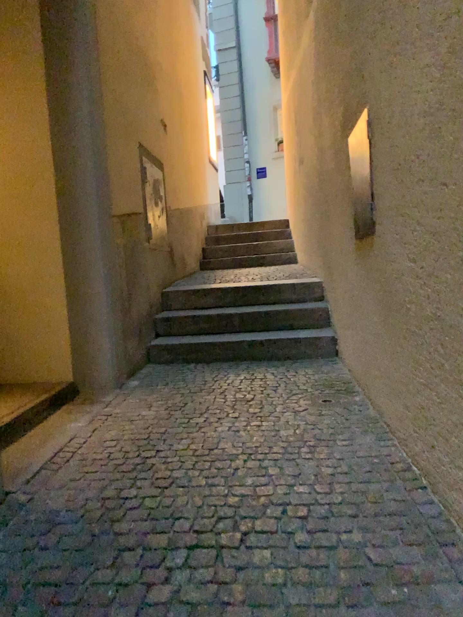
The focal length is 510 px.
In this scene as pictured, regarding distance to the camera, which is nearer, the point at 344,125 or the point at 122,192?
the point at 344,125

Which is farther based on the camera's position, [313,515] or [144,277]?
[144,277]

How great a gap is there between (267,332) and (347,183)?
1454 mm

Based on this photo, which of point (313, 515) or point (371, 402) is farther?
point (371, 402)

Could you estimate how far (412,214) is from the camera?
62.2 inches

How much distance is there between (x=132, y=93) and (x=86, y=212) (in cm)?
127

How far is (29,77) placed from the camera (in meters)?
3.00

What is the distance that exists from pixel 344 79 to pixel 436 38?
4.92 ft

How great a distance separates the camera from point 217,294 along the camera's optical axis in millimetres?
4480

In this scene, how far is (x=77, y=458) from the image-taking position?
77.9 inches

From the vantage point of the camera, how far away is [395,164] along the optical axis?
68.2 inches

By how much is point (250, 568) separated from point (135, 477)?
2.23 ft

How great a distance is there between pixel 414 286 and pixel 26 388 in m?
2.24

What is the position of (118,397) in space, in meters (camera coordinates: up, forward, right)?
(-0.54, 2.85, -0.63)

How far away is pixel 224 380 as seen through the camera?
3.09m

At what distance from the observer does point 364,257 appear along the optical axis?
2559mm

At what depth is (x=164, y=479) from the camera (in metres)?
1.74

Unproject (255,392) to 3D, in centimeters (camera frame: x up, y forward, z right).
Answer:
(-50, 279, 14)

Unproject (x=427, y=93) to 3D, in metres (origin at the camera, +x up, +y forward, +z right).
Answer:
(0.56, 1.38, 0.53)

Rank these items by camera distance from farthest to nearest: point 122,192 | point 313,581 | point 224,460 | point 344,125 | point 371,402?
point 122,192 → point 344,125 → point 371,402 → point 224,460 → point 313,581

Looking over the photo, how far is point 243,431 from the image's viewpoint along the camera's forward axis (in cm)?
218

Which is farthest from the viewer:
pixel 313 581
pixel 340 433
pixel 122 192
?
pixel 122 192

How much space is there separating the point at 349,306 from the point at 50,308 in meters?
1.81
